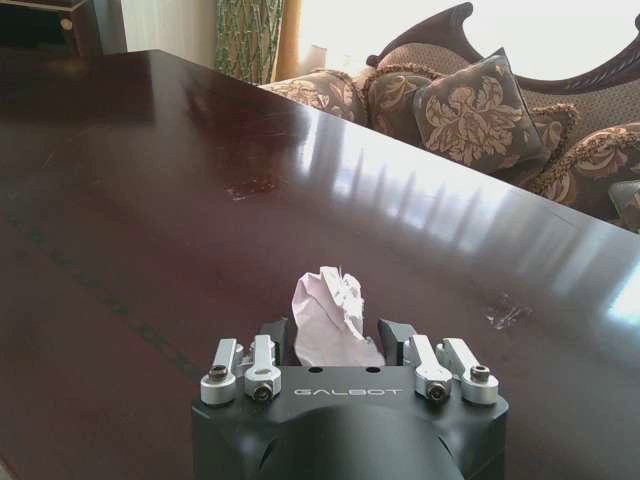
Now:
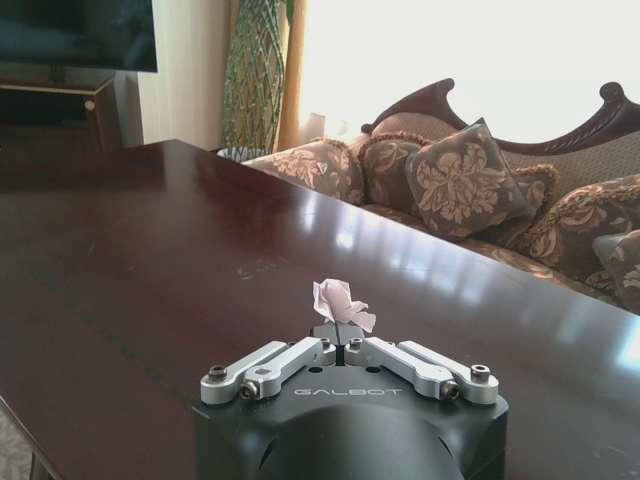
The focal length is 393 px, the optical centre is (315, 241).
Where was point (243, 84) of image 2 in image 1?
[238, 5]
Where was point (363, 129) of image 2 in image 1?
[368, 61]
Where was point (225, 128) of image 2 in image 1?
[218, 57]
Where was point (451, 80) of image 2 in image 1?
[470, 5]
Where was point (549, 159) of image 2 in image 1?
[569, 98]
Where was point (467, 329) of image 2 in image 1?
[504, 266]
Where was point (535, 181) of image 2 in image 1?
[552, 122]
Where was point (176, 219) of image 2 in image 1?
[156, 133]
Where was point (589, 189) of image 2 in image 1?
[611, 131]
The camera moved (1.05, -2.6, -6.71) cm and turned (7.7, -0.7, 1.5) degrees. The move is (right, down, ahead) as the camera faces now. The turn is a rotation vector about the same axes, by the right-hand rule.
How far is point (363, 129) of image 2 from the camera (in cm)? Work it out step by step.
Same point in image 1: (368, 61)
Lens distortion: small
Corrected for the turn = (368, 61) rotated by (-7.7, 0.7, -1.5) degrees = (366, 120)
Disparity in y = 120 - 129 = -9 px, too small to triangulate
Depth by eye ~ 187.1 cm
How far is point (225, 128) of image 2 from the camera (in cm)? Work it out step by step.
Same point in image 1: (218, 57)
Lens distortion: small
Corrected for the turn = (218, 57) rotated by (-7.7, 0.7, -1.5) degrees = (224, 121)
Disparity in y = 121 - 128 = -7 px, too small to triangulate
Depth by eye ~ 212.2 cm
